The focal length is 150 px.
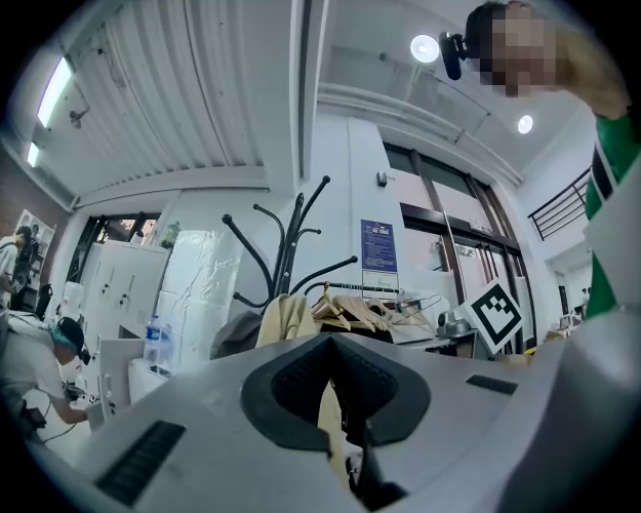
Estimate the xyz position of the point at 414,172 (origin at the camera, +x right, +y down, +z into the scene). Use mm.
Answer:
(1729, -1552, 2387)

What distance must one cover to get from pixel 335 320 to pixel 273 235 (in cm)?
77.6

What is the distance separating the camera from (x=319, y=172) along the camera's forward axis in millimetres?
1503

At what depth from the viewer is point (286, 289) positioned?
1.287 ft

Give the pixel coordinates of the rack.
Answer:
(298, 232)

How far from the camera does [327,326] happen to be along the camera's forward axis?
918 millimetres

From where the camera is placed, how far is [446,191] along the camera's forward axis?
2202 mm

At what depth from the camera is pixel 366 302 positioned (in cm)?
83.6

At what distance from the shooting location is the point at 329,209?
1313mm

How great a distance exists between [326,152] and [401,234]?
4.287 ft

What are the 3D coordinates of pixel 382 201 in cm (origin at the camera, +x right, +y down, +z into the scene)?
(59.8, -53.9, 140.5)

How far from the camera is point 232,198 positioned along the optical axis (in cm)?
129.9

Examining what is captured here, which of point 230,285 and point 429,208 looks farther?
point 429,208

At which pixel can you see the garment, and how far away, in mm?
(285, 319), 267 mm

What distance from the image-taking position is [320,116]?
211.2 cm

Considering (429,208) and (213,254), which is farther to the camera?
(429,208)

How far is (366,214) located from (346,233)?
11.48 inches

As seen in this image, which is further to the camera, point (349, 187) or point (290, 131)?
point (349, 187)

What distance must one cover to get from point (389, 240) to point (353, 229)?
1.050ft
